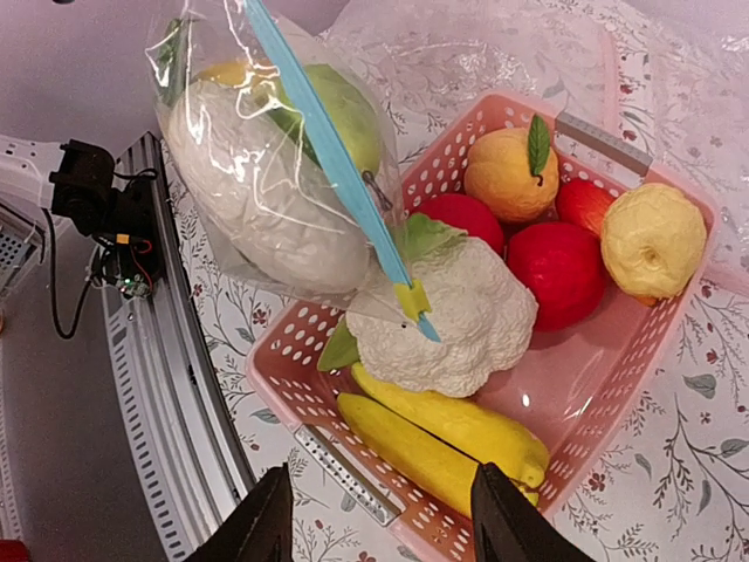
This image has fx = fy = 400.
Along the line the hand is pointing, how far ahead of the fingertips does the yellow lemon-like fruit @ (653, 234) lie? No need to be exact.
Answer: 110 mm
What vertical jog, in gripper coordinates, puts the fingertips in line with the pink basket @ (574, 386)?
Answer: down by 97 mm
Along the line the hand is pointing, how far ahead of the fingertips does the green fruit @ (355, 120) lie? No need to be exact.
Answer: 114 mm
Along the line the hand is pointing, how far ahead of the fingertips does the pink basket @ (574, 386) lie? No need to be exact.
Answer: 142 mm
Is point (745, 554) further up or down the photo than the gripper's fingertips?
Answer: down
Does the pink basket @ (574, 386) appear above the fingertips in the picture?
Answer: yes
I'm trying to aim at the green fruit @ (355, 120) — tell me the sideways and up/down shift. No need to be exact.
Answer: left by 10 mm, up by 80 mm
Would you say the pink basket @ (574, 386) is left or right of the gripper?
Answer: right
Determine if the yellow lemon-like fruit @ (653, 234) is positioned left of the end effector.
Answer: no
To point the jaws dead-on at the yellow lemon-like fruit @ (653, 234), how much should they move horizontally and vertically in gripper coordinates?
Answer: right by 149 mm, up by 32 mm
